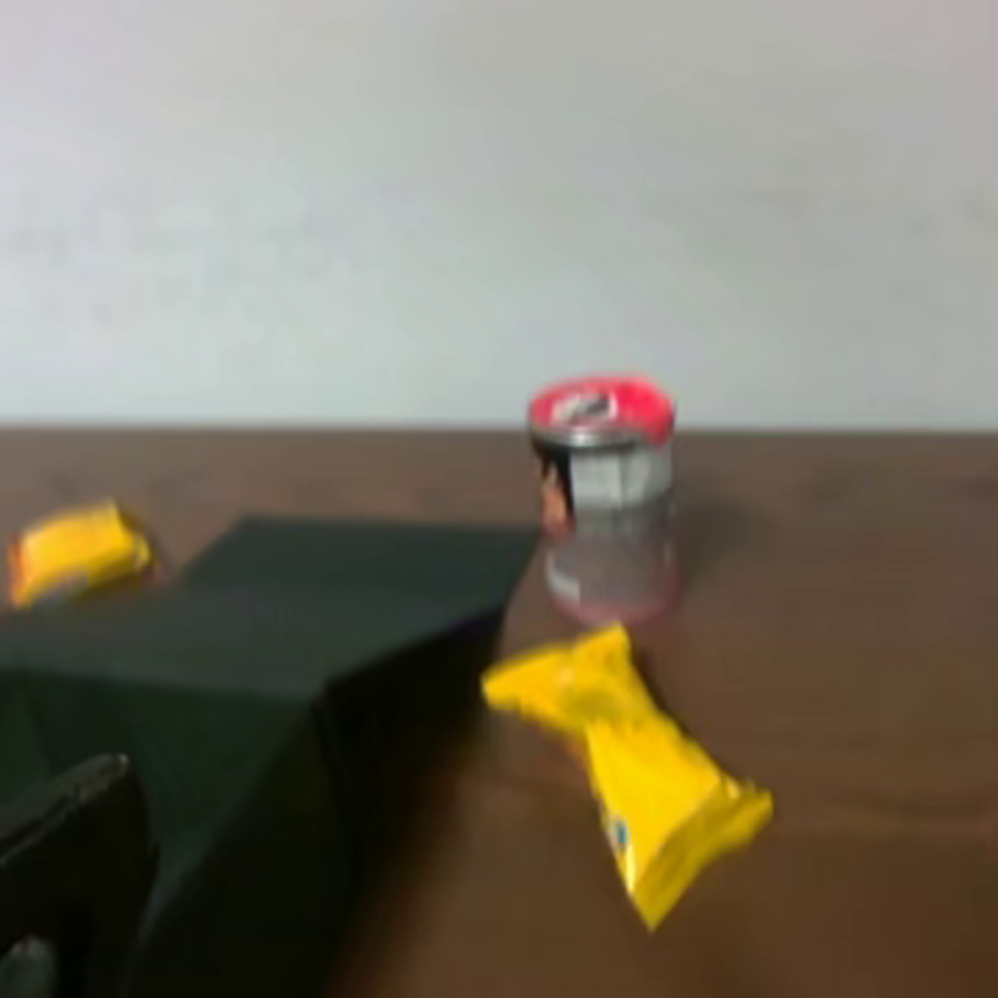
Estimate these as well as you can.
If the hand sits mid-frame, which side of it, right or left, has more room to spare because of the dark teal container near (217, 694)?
right
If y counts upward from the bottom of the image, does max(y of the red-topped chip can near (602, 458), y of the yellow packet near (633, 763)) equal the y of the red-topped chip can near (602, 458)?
yes
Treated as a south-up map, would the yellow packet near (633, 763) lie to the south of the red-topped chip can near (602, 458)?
no
